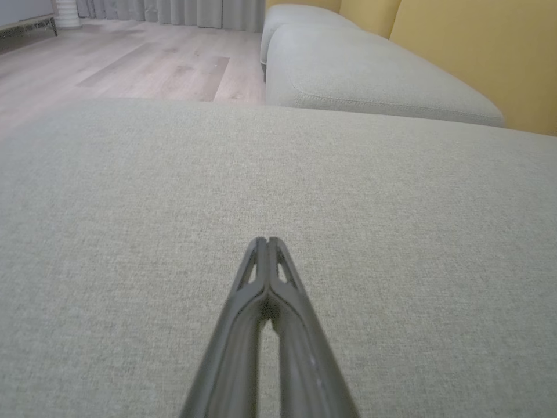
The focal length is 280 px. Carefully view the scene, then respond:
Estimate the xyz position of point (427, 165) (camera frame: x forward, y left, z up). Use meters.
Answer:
(0.314, -0.161, 0.047)

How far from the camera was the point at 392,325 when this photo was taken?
6.87 inches

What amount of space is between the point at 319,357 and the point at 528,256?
255 mm

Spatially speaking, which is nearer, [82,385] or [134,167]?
[82,385]

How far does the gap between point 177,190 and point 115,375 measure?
147 mm

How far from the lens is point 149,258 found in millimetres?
188

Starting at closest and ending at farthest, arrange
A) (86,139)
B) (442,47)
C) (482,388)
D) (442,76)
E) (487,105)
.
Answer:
(482,388), (86,139), (487,105), (442,76), (442,47)

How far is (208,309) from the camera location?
16.8 centimetres

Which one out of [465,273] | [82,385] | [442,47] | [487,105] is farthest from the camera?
[442,47]

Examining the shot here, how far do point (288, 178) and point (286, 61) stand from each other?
713mm

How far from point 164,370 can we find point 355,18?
2412 millimetres

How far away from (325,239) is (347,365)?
0.290 feet

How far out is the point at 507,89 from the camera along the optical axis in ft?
2.50

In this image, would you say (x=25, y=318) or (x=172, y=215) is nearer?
(x=25, y=318)

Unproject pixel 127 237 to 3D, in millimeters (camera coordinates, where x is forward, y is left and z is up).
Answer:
(199, 110, -20)

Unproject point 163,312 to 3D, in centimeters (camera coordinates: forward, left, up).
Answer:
(16.3, 6.9, -6.2)

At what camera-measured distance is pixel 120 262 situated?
184 mm

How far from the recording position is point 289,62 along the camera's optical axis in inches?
33.03

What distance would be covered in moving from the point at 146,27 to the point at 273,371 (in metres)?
3.77

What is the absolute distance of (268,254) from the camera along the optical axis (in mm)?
92

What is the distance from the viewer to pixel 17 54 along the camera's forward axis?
182.8cm

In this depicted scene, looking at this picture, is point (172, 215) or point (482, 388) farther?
point (172, 215)

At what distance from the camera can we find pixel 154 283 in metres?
0.18
